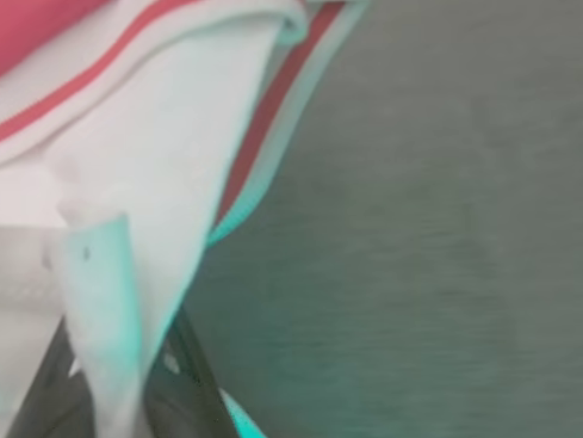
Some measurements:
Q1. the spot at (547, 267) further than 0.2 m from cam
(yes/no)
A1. No.

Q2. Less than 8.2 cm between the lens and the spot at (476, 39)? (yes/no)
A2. No.

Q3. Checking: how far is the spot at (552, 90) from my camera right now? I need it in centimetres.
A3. 19.0 cm from the camera.

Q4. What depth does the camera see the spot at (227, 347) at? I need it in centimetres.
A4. Roughly 15.3 cm.

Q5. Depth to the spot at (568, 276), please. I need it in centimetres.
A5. The camera is 17.0 cm from the spot at (568, 276).

